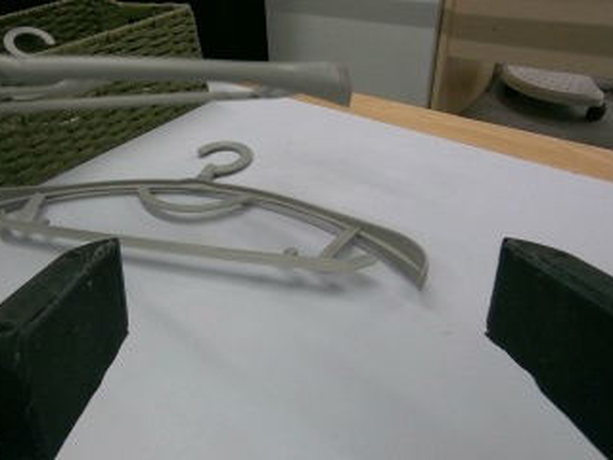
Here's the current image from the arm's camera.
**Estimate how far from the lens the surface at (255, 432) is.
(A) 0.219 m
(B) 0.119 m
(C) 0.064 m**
A

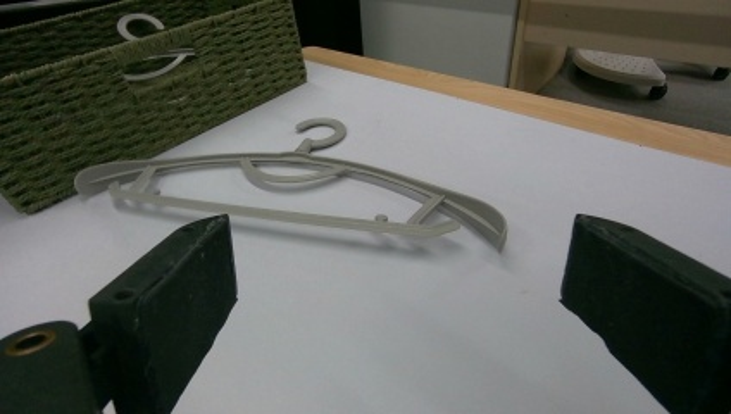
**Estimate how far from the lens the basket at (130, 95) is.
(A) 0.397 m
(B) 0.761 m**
A

